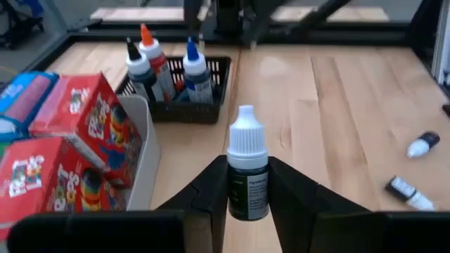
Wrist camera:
If the red packet located at (81, 114) slides left in the image, does the sideways gap between it and the small dropper bottle located at (247, 157) get smaller?
no
With image rows numbered from the top starting at zero, is the row number of the red packet located at (81, 114) smaller than that of the small dropper bottle located at (247, 157)?
yes
Seen through the front of a slide of this image, which side holds the red packet located at (81, 114), right or left?
left
Does the small dropper bottle located at (247, 157) fail to be nearer the camera than the red packet located at (81, 114)?
no
If the picture were mirrored top-to-bottom, would the small dropper bottle located at (247, 157) then sit nearer the top edge than the red packet located at (81, 114)?
yes
If the lens is focused on the red packet located at (81, 114), should I tell the photographer to turn the focus nearer or farther to sharpen the small dropper bottle located at (247, 157)?
nearer
